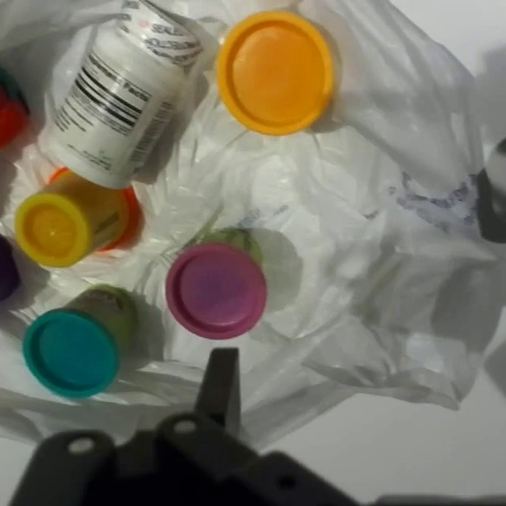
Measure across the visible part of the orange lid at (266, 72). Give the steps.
Physical size ≈ 5.1 cm
Opposite edges: (216, 72), (335, 72)
Size in the image = 335 − 216 = 119 px
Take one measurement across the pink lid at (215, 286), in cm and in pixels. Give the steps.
Physical size ≈ 5.0 cm
Opposite edges: (166, 298), (264, 276)
Size in the image = √((264 − 166)² + (298 − 276)²) = 100 px
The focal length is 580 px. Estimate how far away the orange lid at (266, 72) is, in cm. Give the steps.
Distance from the camera = focal length × physical size ÷ size in the image = 580 × 5.1 ÷ 119 = 24.9 cm
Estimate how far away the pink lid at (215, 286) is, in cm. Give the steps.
Distance from the camera = focal length × physical size ÷ size in the image = 580 × 5.0 ÷ 100 = 29.0 cm
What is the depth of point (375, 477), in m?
0.40
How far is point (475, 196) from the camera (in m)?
0.26
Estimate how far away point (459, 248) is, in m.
0.27
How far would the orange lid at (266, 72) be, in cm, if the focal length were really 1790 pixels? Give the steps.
Distance from the camera = focal length × physical size ÷ size in the image = 1790 × 5.1 ÷ 119 = 76.7 cm
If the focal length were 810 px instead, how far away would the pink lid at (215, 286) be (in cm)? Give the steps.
Distance from the camera = focal length × physical size ÷ size in the image = 810 × 5.0 ÷ 100 = 40.5 cm
